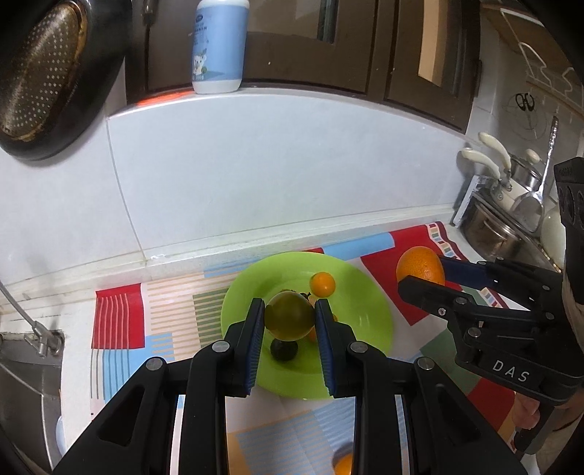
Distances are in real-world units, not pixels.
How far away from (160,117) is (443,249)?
1.807 feet

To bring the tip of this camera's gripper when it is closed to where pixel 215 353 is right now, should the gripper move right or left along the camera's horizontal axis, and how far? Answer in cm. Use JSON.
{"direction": "left", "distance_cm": 2.7}

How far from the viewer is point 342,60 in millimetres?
244

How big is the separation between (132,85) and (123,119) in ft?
0.253

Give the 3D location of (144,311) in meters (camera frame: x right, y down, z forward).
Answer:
(-0.199, 0.086, 0.253)

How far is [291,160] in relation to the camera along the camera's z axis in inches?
10.51

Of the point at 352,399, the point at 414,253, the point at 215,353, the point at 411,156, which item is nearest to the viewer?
the point at 215,353

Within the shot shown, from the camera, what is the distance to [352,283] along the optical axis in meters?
0.312

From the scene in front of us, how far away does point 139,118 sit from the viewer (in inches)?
6.41

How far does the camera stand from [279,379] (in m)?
0.204

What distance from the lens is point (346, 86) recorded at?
0.276 meters

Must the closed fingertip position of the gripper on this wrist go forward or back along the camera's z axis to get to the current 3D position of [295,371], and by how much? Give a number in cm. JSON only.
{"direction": "forward", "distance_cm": 8.6}

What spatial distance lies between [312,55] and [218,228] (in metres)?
0.284

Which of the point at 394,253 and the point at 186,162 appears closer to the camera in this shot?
the point at 186,162

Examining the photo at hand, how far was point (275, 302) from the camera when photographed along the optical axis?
116mm

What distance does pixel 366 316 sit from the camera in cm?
27.5

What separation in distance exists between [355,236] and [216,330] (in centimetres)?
27.3

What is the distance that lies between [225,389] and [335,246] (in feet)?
1.056

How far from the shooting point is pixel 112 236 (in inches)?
9.06

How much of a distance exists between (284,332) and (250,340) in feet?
0.105

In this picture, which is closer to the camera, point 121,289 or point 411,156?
point 121,289

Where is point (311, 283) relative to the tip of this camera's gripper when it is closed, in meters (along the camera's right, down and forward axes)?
(0.030, 0.012, 0.167)

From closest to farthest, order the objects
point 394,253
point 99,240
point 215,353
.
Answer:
point 215,353 → point 99,240 → point 394,253

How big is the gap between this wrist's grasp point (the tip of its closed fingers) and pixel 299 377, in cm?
12.9

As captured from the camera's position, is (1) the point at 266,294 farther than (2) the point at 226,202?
Yes

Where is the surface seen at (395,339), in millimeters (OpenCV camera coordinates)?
(142, 122, 259)

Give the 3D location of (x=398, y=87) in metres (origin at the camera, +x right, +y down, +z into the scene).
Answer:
(0.198, -0.293, 0.294)
